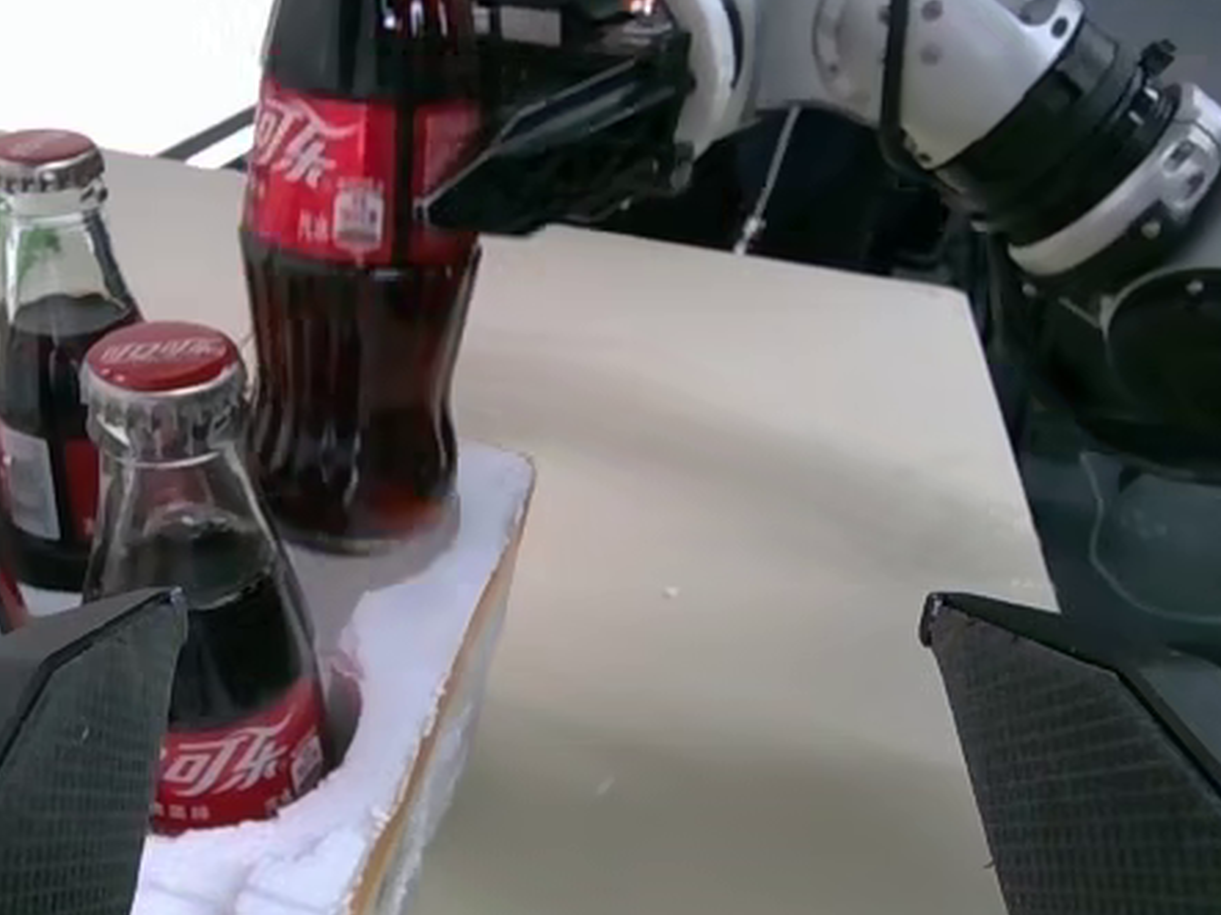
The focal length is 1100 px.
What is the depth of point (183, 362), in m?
0.194
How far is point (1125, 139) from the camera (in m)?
0.304
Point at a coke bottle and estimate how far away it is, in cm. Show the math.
Pixel: (62, 290)
Edges: (60, 130), (66, 588)
Size in pixels = sqrt((66 - 60)**2 + (588 - 130)**2) = 458 px
Real size ~ 12.2 cm
Distance from the camera = focal length * real size / size in pixels = 1100 * 12.2 / 458 = 29.3 cm
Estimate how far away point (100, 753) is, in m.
0.082
